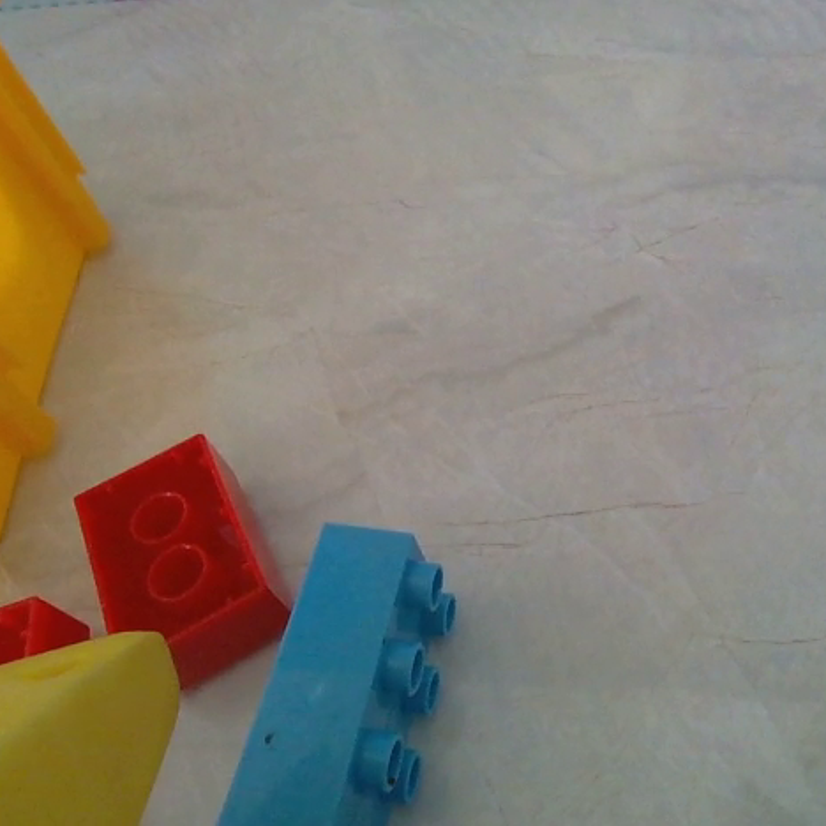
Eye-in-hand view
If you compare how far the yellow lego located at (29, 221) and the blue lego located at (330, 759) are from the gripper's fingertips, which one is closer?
blue lego
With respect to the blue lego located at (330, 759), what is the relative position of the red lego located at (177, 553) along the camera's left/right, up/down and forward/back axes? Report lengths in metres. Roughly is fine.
left by 0.04, up by 0.03, forward by 0.03
